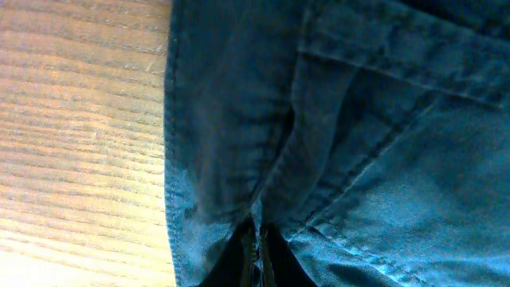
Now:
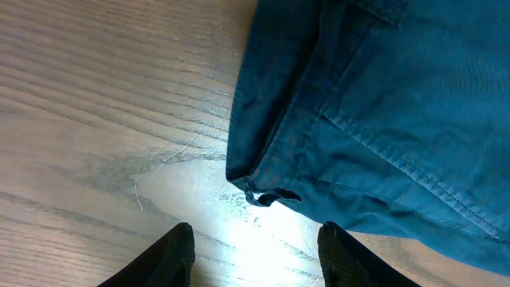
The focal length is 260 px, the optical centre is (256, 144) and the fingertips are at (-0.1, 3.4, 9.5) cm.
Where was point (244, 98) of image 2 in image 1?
[183, 202]
